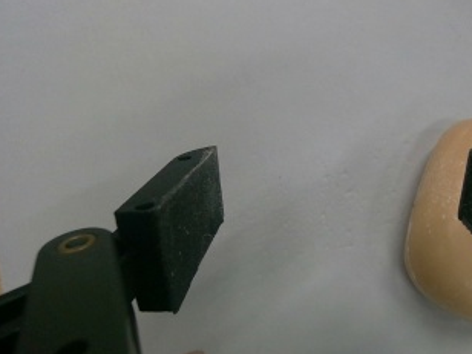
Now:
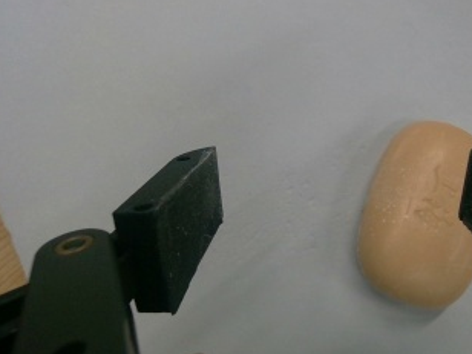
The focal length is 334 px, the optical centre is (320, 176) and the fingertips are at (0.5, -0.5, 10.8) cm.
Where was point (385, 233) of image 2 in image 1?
[444, 231]
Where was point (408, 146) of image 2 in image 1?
[460, 143]
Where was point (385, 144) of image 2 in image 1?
[433, 141]
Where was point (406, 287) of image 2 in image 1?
[468, 296]
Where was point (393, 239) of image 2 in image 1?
[454, 238]
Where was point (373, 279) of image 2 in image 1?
[426, 285]
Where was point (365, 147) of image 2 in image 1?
[408, 143]
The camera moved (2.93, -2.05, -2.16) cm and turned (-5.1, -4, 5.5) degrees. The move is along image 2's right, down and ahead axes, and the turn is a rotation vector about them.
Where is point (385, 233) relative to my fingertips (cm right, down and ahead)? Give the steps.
Match in image 1: (444, 231)
Lens distortion: small
With the camera's turn undone = (444, 231) rotated by (5.1, 4, -5.5) degrees = (473, 189)
Disparity in x = 473 - 385 = 88 px
Pixels from centre = 473 - 320 = 153 px
Depth = (focal length · move right - pixels from centre · move ahead) / disparity = (334 · 2.93 - 153 · (-2.16)) / 88 = (978.62 - (-330.48)) / 88 = 1309.1 / 88 = 14.9 cm
Right of the camera = (x - centre x) · depth / focal length = (385 - 320) · 14.9 / 334 = 2.9 cm
Down from the camera = (y - centre y) · depth / focal length = (233 - 176) · 14.9 / 334 = 2.5 cm
Offset = (right, down, depth) - fingertips = (2.9, 2.5, 14.9) - (0.5, -0.5, 10.8) = (2.4, 3.0, 4.1) cm
Would the fingertips close on that exact spot? no
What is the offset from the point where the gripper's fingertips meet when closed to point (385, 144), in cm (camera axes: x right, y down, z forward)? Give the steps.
Match in image 1: (433, 141)
Lens distortion: small
With the camera's turn undone = (433, 141) rotated by (5.1, 4, -5.5) degrees = (456, 97)
Disparity in x = 456 - 385 = 71 px
Pixels from centre = 456 - 320 = 136 px
Depth = (focal length · move right - pixels from centre · move ahead) / disparity = (334 · 2.93 - 136 · (-2.16)) / 71 = (978.62 - (-293.76)) / 71 = 1272.38 / 71 = 17.9 cm
Right of the camera = (x - centre x) · depth / focal length = (385 - 320) · 17.9 / 334 = 3.5 cm
Down from the camera = (y - centre y) · depth / focal length = (144 - 176) · 17.9 / 334 = -1.7 cm
Offset = (right, down, depth) - fingertips = (3.5, -1.7, 17.9) - (0.5, -0.5, 10.8) = (3.0, -1.2, 7.1) cm
Would the fingertips close on that exact spot? no
